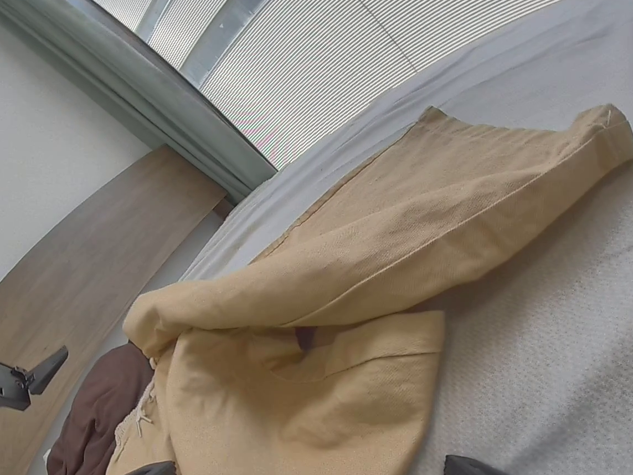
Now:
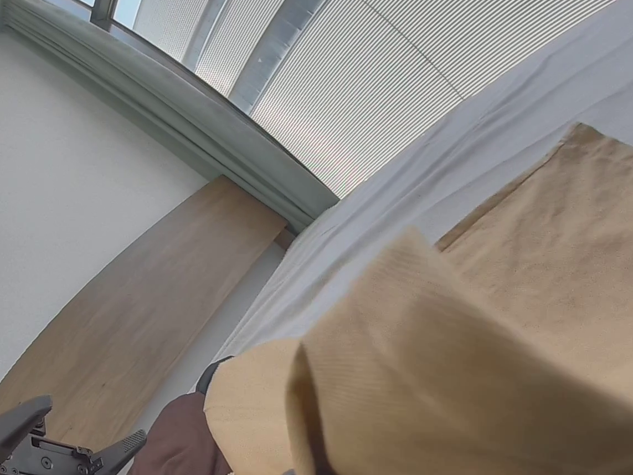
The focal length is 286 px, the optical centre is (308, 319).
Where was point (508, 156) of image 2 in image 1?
[388, 136]
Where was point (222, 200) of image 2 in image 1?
[164, 169]
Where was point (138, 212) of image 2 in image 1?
[80, 179]
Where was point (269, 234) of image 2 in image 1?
[208, 203]
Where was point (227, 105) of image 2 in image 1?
[175, 75]
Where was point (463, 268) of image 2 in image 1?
[316, 224]
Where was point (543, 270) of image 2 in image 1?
[355, 220]
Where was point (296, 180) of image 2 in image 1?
[235, 152]
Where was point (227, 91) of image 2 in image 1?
[180, 59]
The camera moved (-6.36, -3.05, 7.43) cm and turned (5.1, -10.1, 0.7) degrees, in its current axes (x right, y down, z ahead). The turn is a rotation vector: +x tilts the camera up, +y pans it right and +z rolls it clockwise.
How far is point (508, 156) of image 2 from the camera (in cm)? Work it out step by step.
In image 1: (388, 136)
Lens distortion: too large to triangulate
Depth by eye ≈ 25.2 cm
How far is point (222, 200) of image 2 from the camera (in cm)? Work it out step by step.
In image 1: (164, 169)
Lens distortion: too large to triangulate
Depth by eye ≈ 116.8 cm
